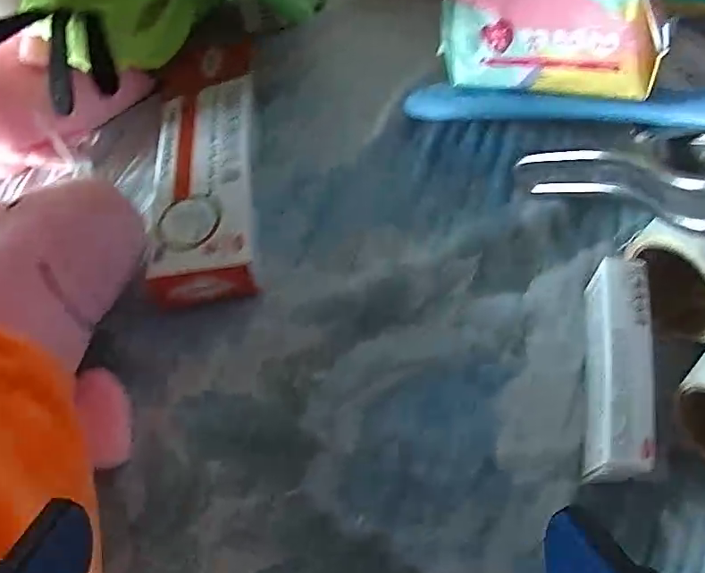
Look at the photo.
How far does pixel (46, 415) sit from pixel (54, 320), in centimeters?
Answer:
Around 3.7 cm, point to point.
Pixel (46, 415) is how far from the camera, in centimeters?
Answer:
Looks like 12.9 cm.
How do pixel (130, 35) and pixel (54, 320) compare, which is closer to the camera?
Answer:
Pretty sure it's pixel (54, 320).
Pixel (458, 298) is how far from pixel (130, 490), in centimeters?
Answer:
They're about 12.2 cm apart.
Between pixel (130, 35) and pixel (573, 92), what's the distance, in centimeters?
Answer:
Close to 17.2 cm.
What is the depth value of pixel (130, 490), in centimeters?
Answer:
Its depth is about 15.3 cm.
